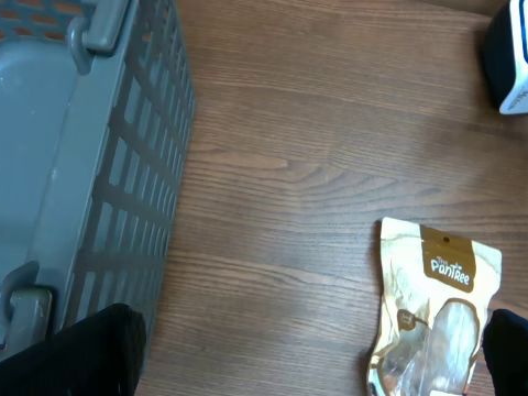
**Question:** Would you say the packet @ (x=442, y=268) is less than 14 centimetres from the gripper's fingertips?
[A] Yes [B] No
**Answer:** [B]

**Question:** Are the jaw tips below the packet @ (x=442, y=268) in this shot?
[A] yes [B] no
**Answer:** [A]

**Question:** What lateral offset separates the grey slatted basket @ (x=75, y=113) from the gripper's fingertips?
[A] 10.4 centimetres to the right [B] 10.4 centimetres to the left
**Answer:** [B]

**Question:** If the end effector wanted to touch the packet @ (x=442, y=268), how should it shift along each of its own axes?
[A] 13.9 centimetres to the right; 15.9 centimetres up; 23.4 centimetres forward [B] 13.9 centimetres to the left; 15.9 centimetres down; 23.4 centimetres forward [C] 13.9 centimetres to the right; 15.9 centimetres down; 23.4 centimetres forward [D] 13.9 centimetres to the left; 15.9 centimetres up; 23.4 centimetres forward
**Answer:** [C]

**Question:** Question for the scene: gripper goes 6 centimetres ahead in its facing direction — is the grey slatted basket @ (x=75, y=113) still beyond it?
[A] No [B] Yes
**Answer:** [B]

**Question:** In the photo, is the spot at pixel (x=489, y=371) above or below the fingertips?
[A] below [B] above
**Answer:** [A]

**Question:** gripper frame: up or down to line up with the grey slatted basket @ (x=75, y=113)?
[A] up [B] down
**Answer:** [A]

